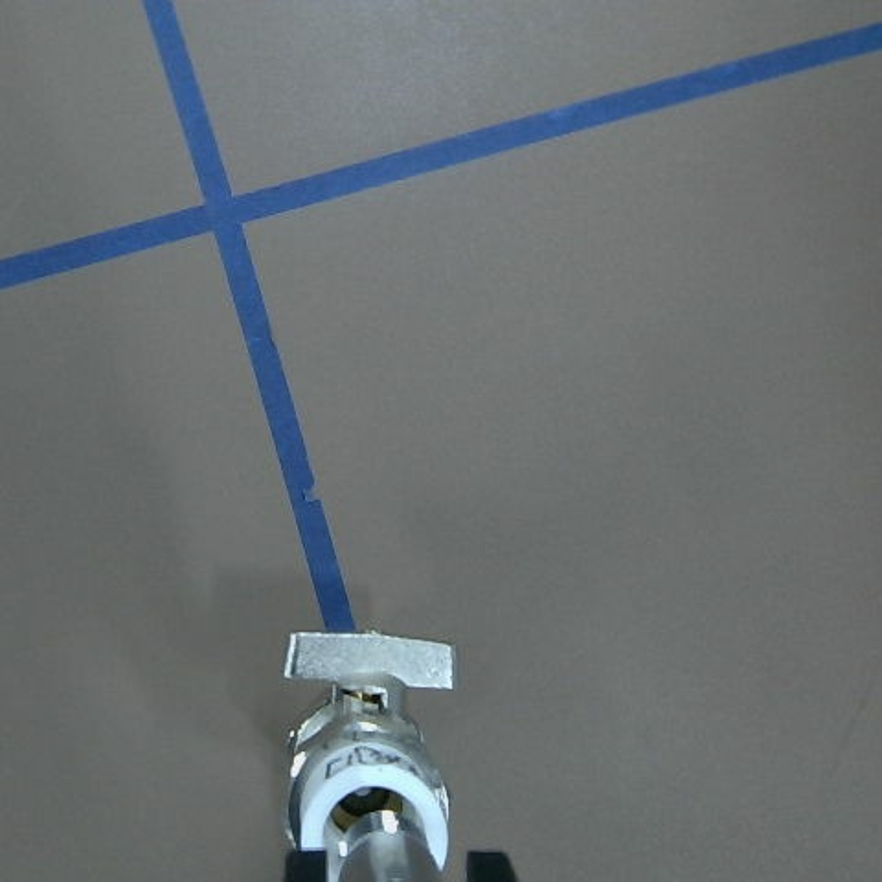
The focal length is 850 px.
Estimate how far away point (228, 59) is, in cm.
30.2
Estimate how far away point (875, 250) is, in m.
0.302
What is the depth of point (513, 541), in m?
0.290
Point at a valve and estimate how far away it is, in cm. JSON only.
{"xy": [366, 757], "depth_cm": 20.4}
